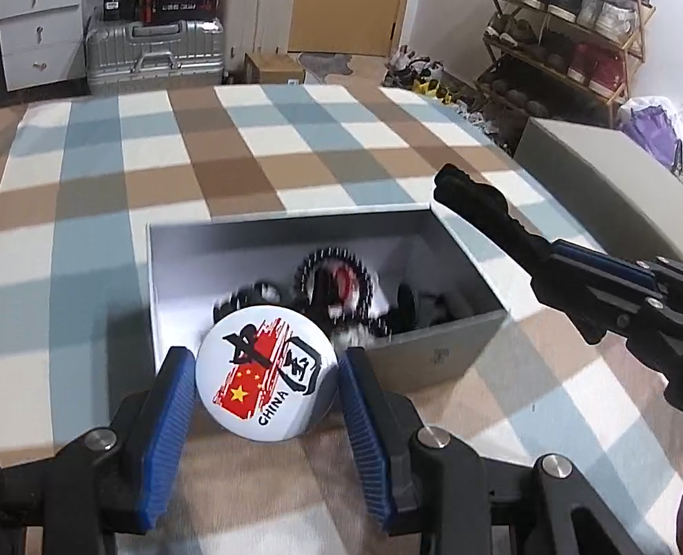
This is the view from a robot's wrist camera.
For the spot at 22,345 and the spot at 515,13, whose distance to the camera is larger? Use a full sentence.
Measured from the camera, the farther of the spot at 22,345 and the spot at 515,13 is the spot at 515,13.
For the spot at 612,371 and the spot at 12,351, whose distance to the camera is larger? Use a full sentence.
Measured from the camera, the farther of the spot at 612,371 and the spot at 12,351 is the spot at 612,371.
For the spot at 517,395 and the spot at 289,157, whose distance to the camera is larger? Use a full sentence.
Measured from the camera, the farther of the spot at 517,395 and the spot at 289,157 is the spot at 289,157.
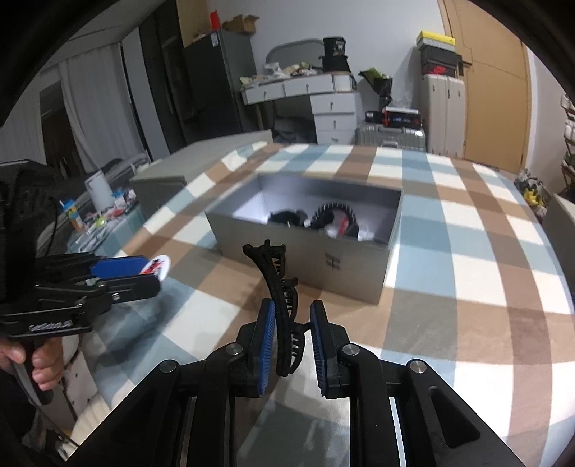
For the spot at 440,284 and the spot at 144,237, whose distance to the camera is larger? Use a full sentence.
Measured from the camera, the farther of the spot at 440,284 and the spot at 144,237 is the spot at 144,237.
For the spot at 212,199 and the spot at 159,274, whose distance to the camera is larger? Use a full sentence.
Measured from the camera, the farther of the spot at 212,199 and the spot at 159,274 is the spot at 212,199.
For the spot at 237,93 and the spot at 160,157, whose distance to the camera is larger? Use a full sentence.
Measured from the camera, the farther of the spot at 237,93 and the spot at 160,157 is the spot at 160,157.
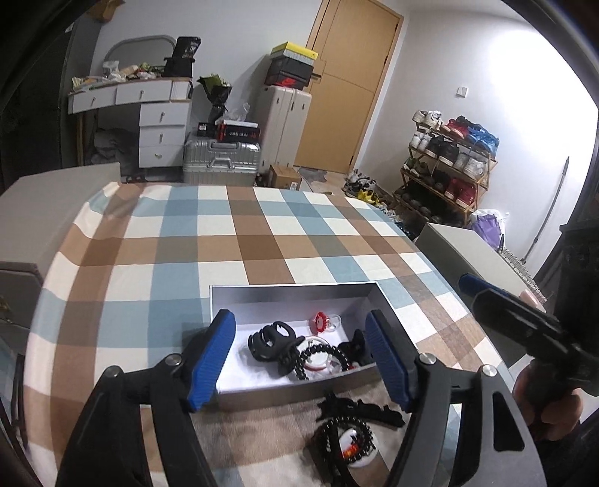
For the spot at 489,307 and the spot at 456,96, whose distance to the camera is larger? Use a full sentence.
Measured from the camera, the farther of the spot at 489,307 and the spot at 456,96 is the spot at 456,96.
For the spot at 148,185 and the spot at 334,354, whose distance to the camera is larger? Use a full sentence.
Measured from the camera, the farther of the spot at 148,185 and the spot at 334,354 is the spot at 148,185.
For the spot at 397,233 and the spot at 238,206, whose distance to the camera is larger? Use a full sentence.
Measured from the camera, the farther of the spot at 397,233 and the spot at 238,206 is the spot at 397,233.
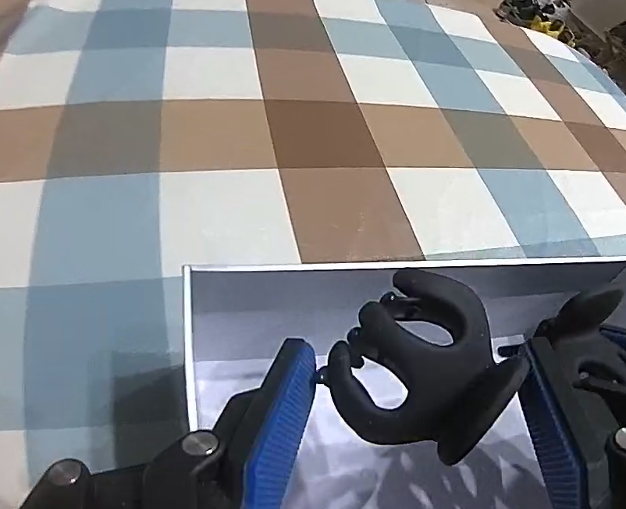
For the spot at 191,112 and the spot at 142,32, whose distance to the camera is larger? Use a full sentence.
Measured from the camera, the farther of the spot at 191,112 and the spot at 142,32 is the spot at 142,32.
For the spot at 493,496 and the spot at 232,280, whose distance to the camera is larger? Use a full sentence.
Measured from the camera, the farther of the spot at 493,496 and the spot at 232,280 is the spot at 493,496.
For the spot at 253,439 and the spot at 467,44, whose distance to the camera is larger? Use a full sentence.
Measured from the camera, the farther of the spot at 253,439 and the spot at 467,44 is the spot at 467,44.
